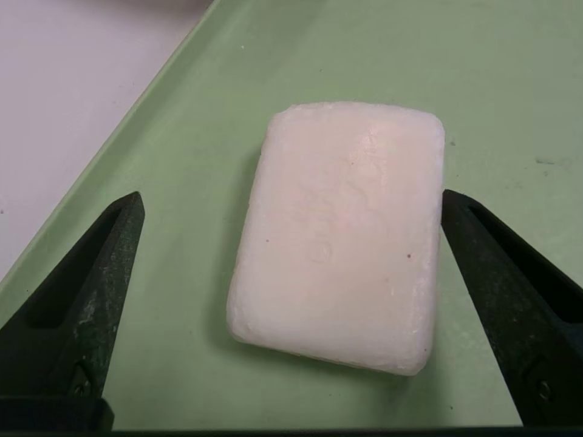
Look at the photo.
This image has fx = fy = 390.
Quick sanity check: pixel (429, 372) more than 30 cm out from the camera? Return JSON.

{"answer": false}

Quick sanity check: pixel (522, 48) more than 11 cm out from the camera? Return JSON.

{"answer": true}

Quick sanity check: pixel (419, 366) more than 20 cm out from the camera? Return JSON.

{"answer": false}

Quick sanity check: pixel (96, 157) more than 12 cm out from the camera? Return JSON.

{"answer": true}

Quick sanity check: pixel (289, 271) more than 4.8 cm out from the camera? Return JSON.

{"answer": true}

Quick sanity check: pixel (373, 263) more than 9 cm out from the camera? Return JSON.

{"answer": true}

